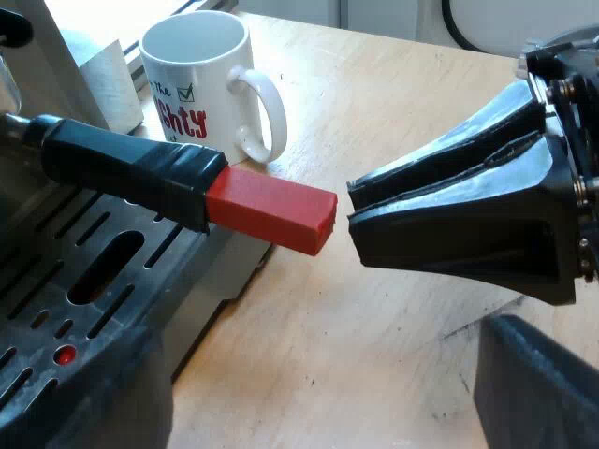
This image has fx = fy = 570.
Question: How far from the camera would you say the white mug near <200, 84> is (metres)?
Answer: About 0.402 m from the camera.

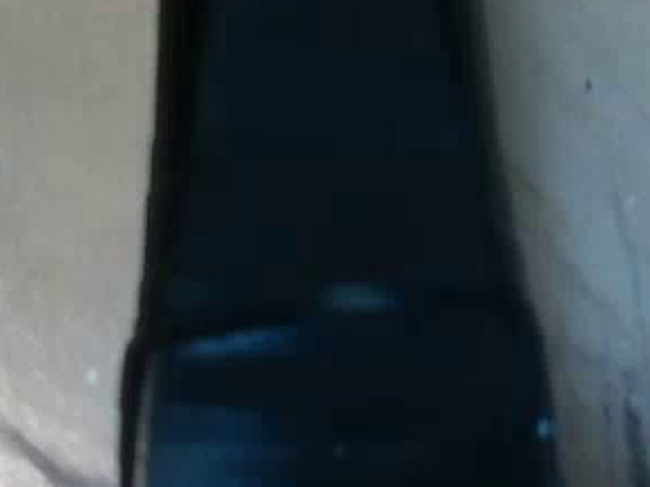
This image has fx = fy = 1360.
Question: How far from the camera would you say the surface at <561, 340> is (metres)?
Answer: About 0.131 m from the camera.

